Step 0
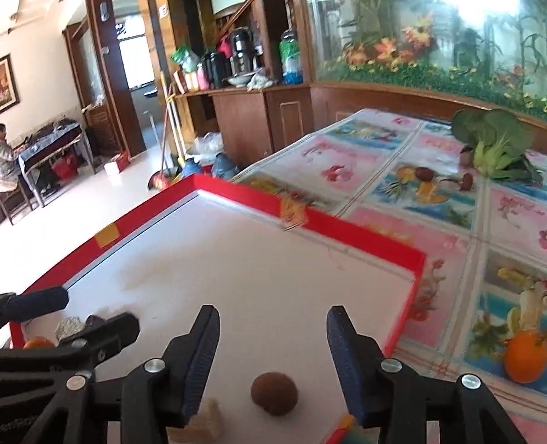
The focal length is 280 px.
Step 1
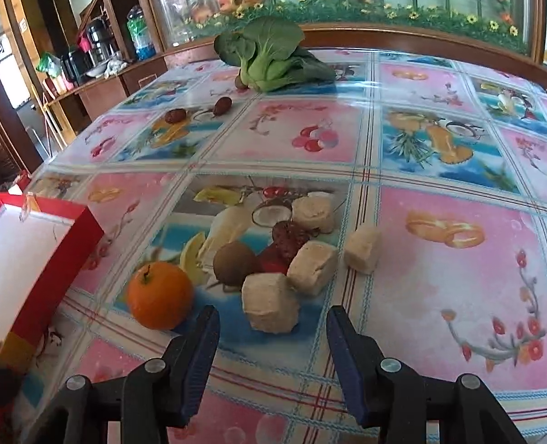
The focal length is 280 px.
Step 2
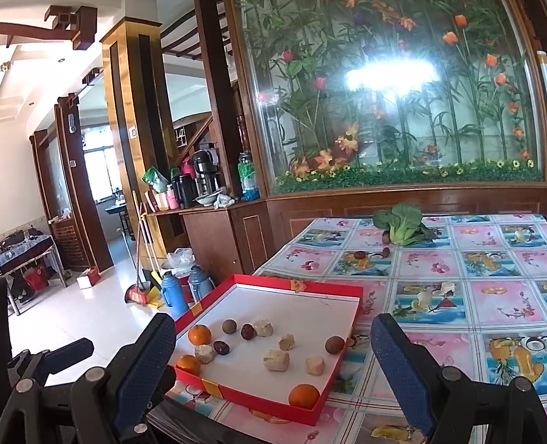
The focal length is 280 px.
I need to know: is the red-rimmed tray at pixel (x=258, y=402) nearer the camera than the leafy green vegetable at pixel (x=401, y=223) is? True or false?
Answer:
True
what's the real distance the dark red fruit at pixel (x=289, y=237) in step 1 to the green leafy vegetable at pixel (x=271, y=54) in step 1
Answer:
27 cm
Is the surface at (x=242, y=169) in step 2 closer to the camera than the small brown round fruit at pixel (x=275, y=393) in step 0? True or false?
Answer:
False
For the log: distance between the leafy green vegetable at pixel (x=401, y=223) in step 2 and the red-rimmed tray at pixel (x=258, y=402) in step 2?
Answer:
54 cm
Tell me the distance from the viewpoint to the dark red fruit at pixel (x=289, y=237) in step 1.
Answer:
15 cm
